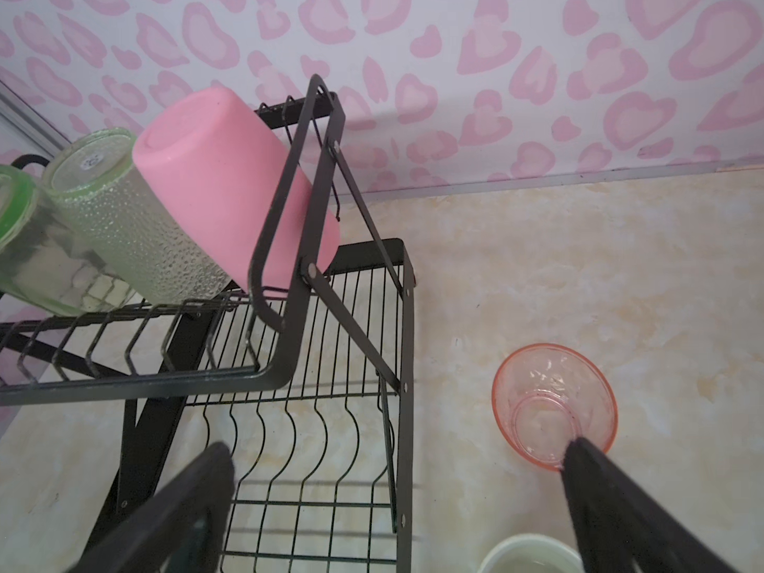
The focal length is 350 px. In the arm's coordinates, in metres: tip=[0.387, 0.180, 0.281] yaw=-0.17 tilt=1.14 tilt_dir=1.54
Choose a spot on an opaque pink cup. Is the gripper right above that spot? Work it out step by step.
Opaque pink cup: at (207, 153)
Spot straight below the gripper: (483, 520)
Gap right in the picture ≈ -0.078 m
Gap up in the picture ≈ 0.118 m
Picture right, in the arm's axes = (cos(yaw), sin(yaw)) = (cos(-0.17), sin(-0.17)) = (0.986, -0.169)
Picture up, in the arm's axes = (-sin(yaw), cos(yaw)) = (0.169, 0.986)
Move = gap right · picture right + gap up · picture up = -0.078 · (0.986, -0.169) + 0.118 · (0.169, 0.986) = (-0.057, 0.130) m
Goal = tip + move = (0.387, 0.180) + (-0.057, 0.130) = (0.330, 0.310) m
Distance to move = √((-0.057)² + 0.130²) = 0.142 m
Lined up (within 0.02 m)? 0.142 ≥ 0.02, so no
